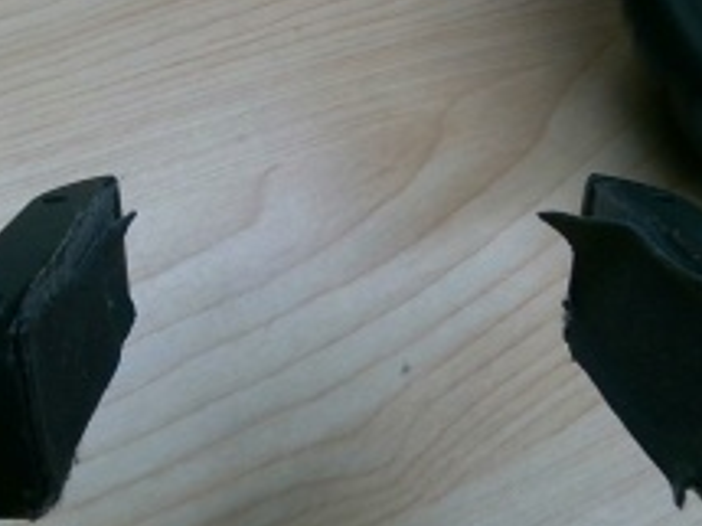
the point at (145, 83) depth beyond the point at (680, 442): 9.8 centimeters
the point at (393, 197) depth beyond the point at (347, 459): 3.0 centimeters
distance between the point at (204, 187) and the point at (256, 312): 3.5 centimeters
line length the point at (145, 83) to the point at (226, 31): 2.9 centimeters
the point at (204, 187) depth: 17.0 centimeters
